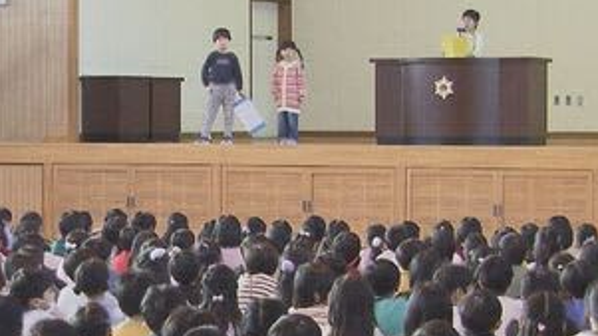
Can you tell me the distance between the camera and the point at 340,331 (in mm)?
5990

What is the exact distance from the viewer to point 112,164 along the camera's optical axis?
1607 cm

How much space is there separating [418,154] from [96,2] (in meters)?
3.94

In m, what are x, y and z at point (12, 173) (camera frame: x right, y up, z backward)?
(-2.69, -0.06, -16.43)

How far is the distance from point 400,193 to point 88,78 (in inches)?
135

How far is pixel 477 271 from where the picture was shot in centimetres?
768

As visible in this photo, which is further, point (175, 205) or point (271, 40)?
point (271, 40)

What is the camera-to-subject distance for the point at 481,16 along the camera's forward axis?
19.2m

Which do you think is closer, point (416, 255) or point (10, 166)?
point (416, 255)

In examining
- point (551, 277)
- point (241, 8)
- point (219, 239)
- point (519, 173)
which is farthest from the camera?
point (241, 8)

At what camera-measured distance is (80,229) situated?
34.5 ft

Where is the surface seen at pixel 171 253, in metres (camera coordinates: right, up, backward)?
(-0.58, -0.39, -8.06)

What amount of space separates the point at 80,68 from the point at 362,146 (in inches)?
126

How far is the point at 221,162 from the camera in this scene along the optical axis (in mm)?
15777

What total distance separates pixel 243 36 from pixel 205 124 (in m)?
2.54

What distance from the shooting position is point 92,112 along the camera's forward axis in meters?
16.7

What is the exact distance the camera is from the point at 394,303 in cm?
740

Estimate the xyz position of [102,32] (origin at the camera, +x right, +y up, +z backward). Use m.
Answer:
(-1.94, 1.34, -17.32)

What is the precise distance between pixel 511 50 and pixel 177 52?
368 centimetres

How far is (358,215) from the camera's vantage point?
50.7ft

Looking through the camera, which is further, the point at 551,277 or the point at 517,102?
the point at 517,102

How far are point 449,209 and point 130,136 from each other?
333 cm

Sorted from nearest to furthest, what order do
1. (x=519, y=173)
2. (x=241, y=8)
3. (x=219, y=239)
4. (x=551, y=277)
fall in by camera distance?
(x=551, y=277) → (x=219, y=239) → (x=519, y=173) → (x=241, y=8)
